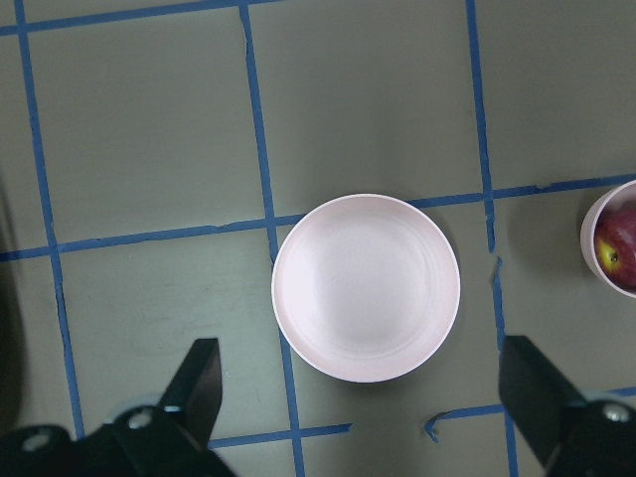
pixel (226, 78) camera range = 50.0 centimetres
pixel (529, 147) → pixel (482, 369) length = 25.0 centimetres
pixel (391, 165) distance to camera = 50.7 centimetres
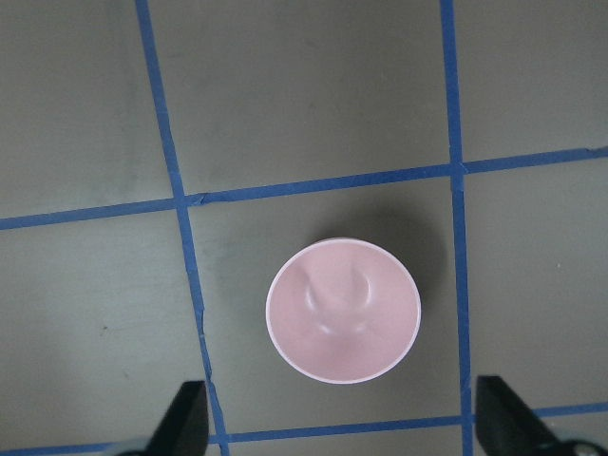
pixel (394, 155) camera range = 34.2 centimetres
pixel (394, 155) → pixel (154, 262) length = 21.8 centimetres
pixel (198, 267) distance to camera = 37.3 centimetres
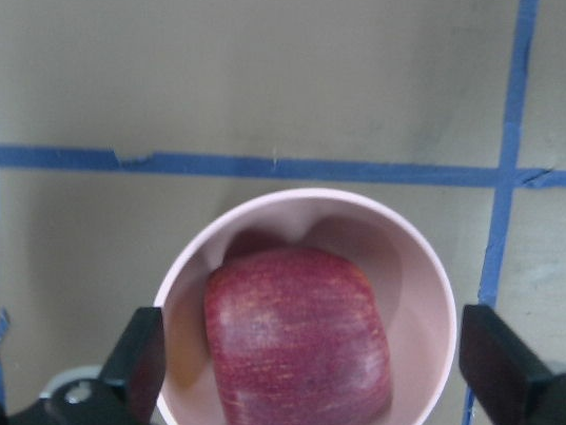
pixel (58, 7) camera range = 20.1 centimetres
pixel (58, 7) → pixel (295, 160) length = 12.0 centimetres
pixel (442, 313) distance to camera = 20.2 centimetres
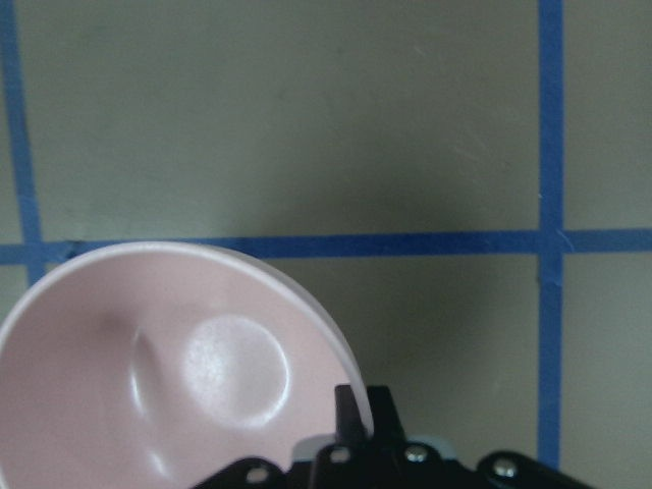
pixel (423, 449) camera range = 11.4 centimetres
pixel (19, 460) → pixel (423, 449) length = 13.8 centimetres
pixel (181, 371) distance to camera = 20.1 centimetres
